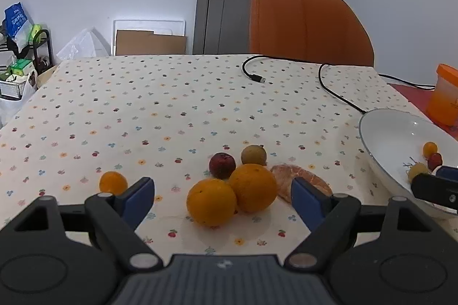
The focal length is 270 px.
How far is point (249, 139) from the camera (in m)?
0.318
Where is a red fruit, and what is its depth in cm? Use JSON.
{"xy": [221, 165], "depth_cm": 25.3}
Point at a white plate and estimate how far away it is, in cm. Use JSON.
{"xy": [394, 137], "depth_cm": 33.3}
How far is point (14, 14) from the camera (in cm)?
122.2
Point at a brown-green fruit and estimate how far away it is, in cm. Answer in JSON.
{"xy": [254, 154], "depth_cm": 26.6}
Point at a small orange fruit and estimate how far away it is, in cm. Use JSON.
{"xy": [254, 185], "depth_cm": 21.4}
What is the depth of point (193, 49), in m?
1.733
